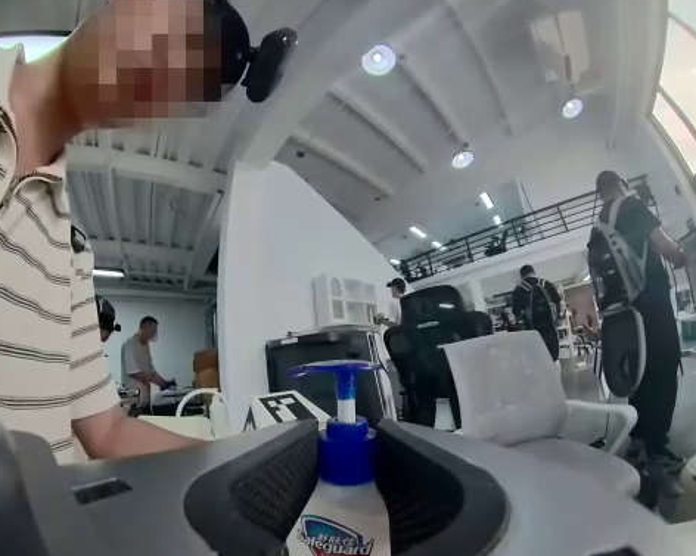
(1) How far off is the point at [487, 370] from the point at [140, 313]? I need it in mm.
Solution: That's roughly 4720 millimetres.
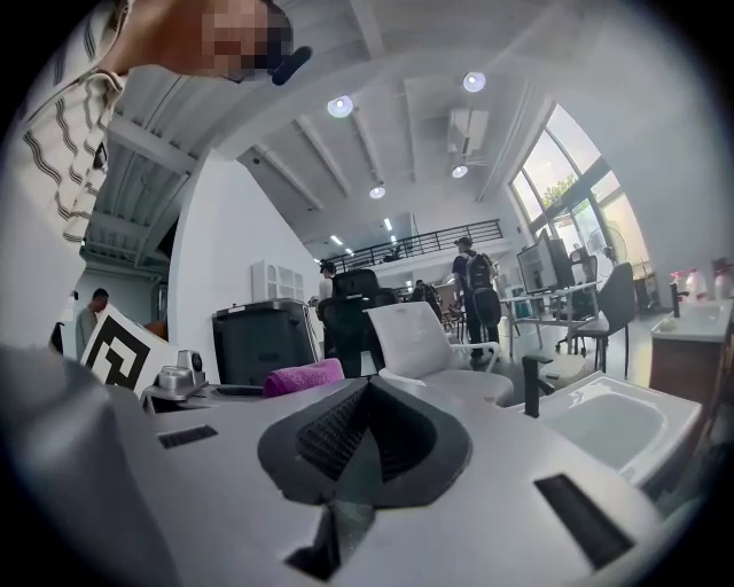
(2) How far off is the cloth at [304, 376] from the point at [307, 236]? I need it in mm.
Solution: That's roughly 7356 millimetres.
